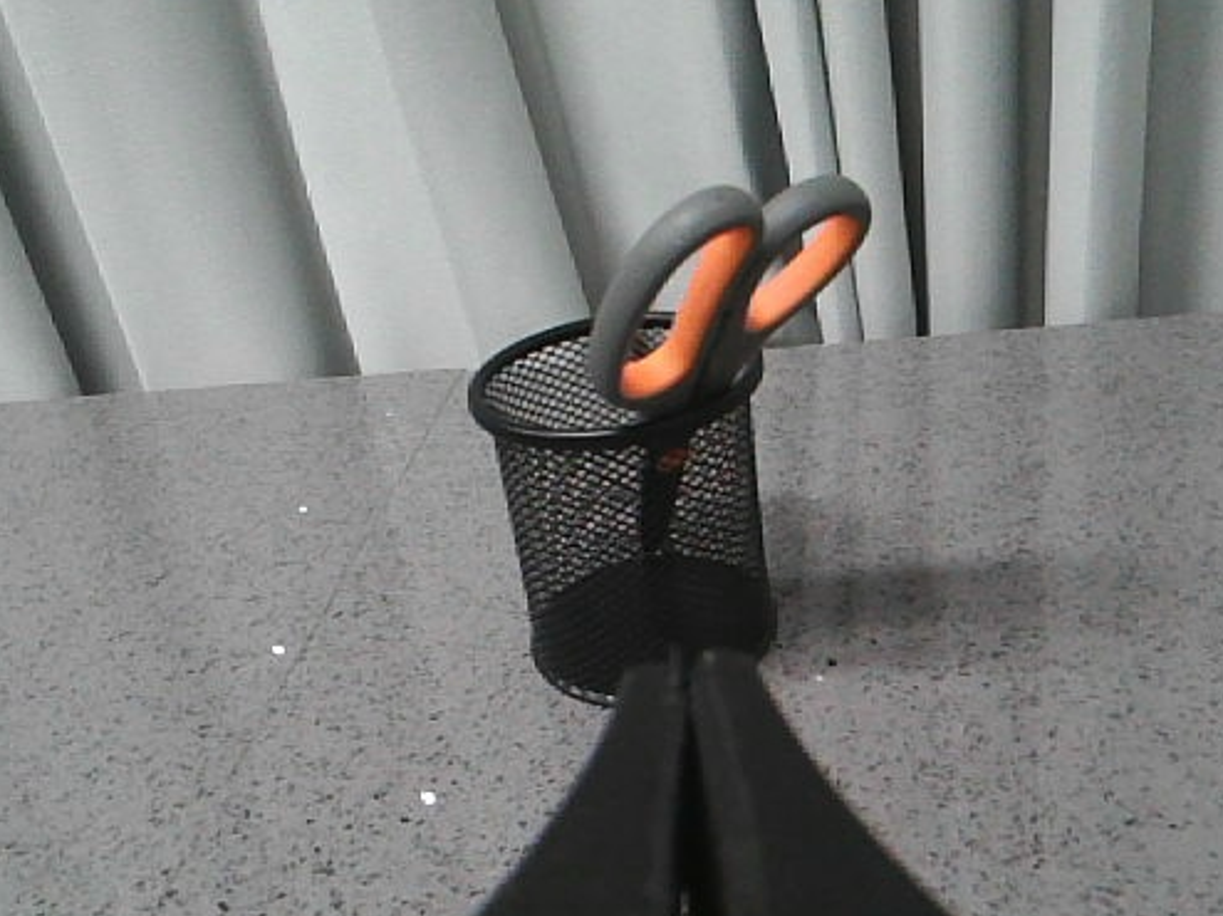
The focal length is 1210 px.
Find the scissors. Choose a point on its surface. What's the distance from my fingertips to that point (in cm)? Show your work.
Where the fingertips would meet: pixel (699, 751), depth ≈ 11.7 cm
Scissors: pixel (729, 310), depth ≈ 30.3 cm
Forward = object depth - fingertip depth = 30.3 - 11.7 = 18.6 cm
Right of the fingertips ≈ 0.8 cm
Down from the fingertips ≈ -6.0 cm
Straight-line distance = √(forward² + right² + down²) = √(18.6² + 0.8² + (-6.0)²) = 19.6 cm
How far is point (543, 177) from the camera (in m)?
0.601
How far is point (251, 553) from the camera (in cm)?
48.0
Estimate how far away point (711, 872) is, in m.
0.087
